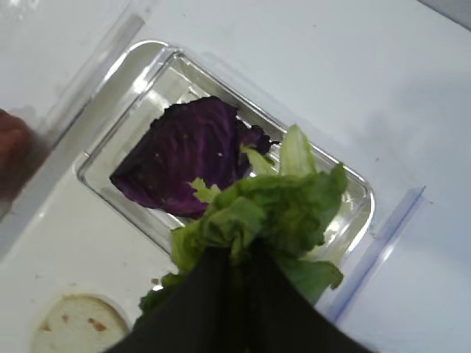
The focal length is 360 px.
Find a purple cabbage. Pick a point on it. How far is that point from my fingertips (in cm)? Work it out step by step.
Where the fingertips would meet: at (236, 264), depth ~ 11.9 cm
Purple cabbage: at (193, 143), depth ~ 28.5 cm
Forward = object depth - fingertip depth = 28.5 - 11.9 = 16.6 cm
Right of the fingertips ~ -3.4 cm
Down from the fingertips ~ -5.1 cm
Total distance = sqrt(forward**2 + right**2 + down**2) = sqrt(16.6**2 + (-3.4)**2 + (-5.1)**2) = 17.7 cm
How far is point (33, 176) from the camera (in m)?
0.336
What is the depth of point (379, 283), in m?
0.300
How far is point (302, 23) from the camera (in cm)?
33.8
